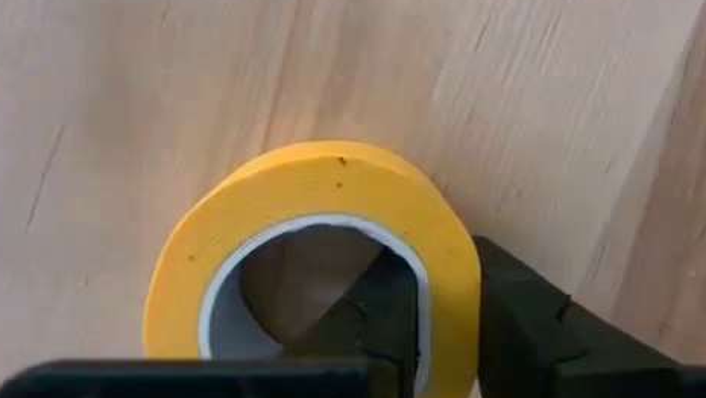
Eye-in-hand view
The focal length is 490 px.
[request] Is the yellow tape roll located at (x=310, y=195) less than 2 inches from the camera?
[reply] No
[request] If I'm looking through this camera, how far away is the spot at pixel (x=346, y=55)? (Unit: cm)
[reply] 9.9 centimeters
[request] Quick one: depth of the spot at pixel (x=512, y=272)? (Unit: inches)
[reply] 3.3 inches
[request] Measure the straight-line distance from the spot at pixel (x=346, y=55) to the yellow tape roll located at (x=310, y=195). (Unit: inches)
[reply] 1.3 inches
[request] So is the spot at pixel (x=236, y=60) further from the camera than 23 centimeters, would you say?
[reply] No
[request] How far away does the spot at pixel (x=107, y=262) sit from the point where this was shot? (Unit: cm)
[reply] 10.9 centimeters
